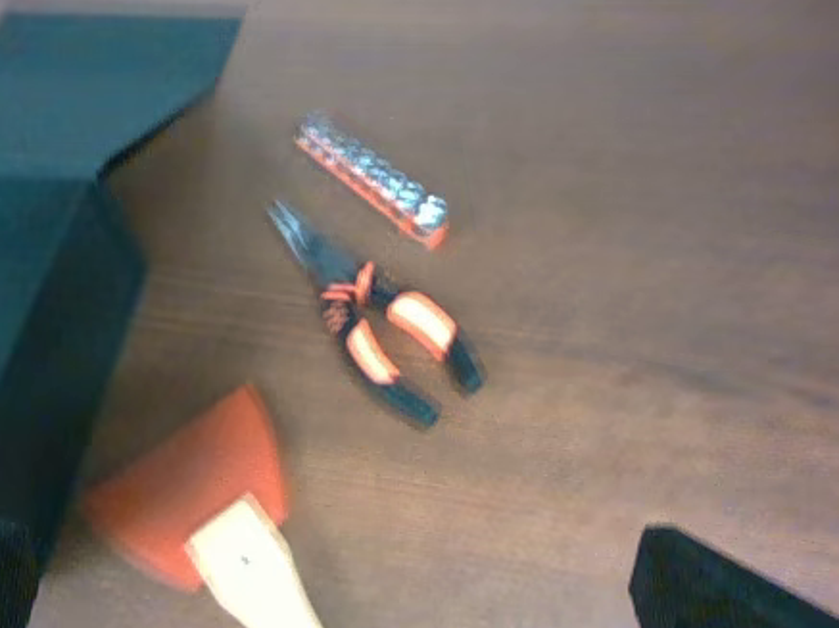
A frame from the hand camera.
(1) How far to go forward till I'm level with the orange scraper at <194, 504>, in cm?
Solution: 16.5 centimetres.
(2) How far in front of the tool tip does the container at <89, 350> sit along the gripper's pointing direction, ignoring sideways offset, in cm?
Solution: 20.2 centimetres.
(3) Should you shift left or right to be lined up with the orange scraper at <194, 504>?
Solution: Left.
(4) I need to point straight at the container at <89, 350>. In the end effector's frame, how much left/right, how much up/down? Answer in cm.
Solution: Left 12.1 centimetres, down 6.6 centimetres.
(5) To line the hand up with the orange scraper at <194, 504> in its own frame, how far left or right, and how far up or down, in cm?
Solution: Left 6.7 centimetres, down 13.0 centimetres.
